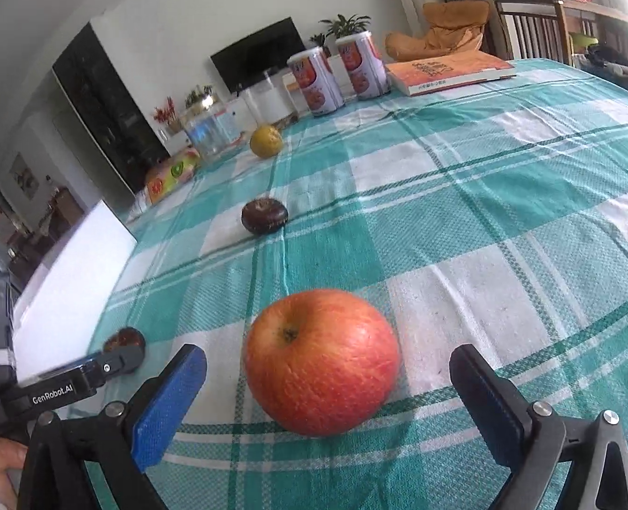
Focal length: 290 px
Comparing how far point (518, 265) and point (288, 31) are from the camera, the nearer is point (518, 265).
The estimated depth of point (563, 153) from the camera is 175 millimeters.
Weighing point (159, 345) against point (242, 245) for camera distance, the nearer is point (159, 345).
